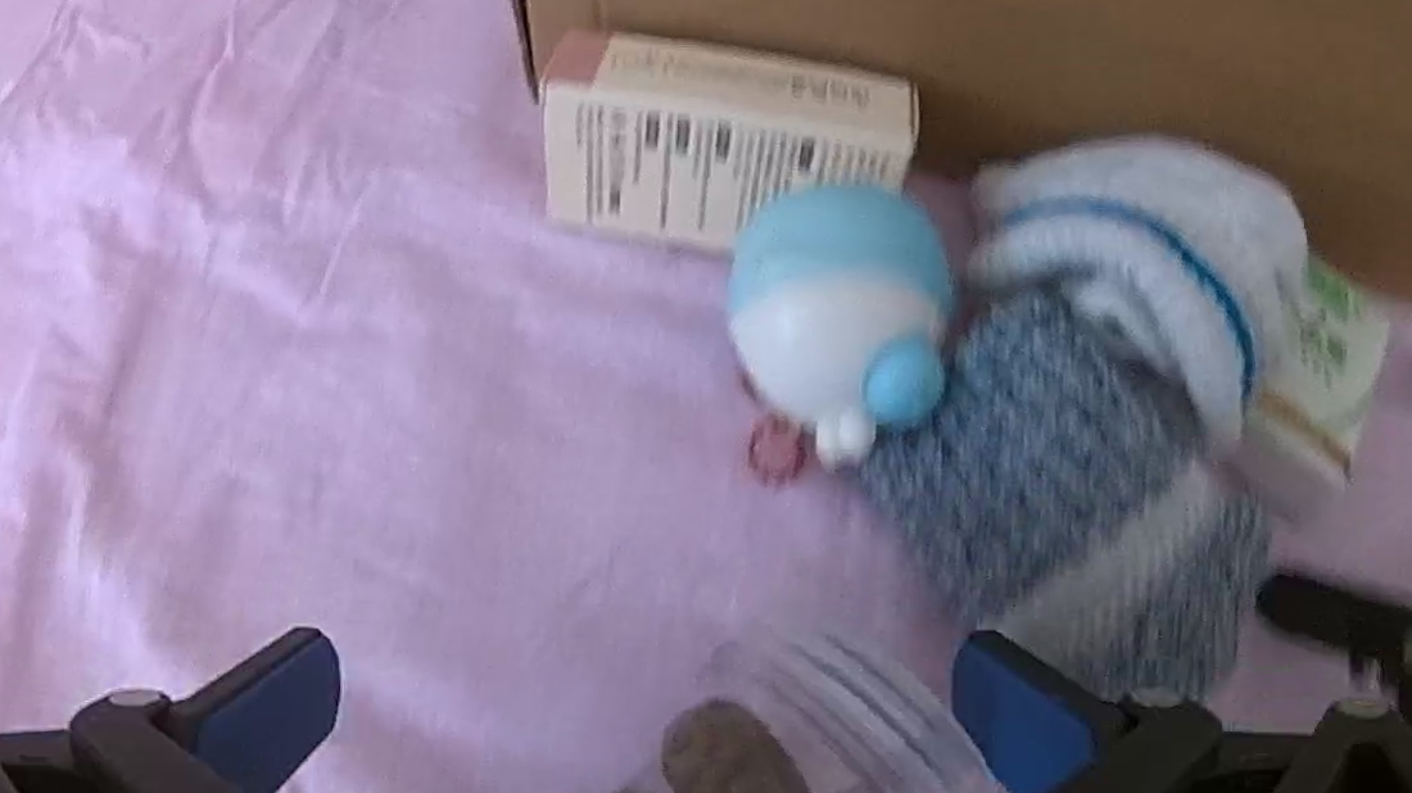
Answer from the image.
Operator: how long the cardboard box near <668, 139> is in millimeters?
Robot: 77
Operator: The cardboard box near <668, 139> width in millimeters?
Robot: 45
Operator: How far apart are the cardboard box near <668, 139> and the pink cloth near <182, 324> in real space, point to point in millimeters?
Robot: 123
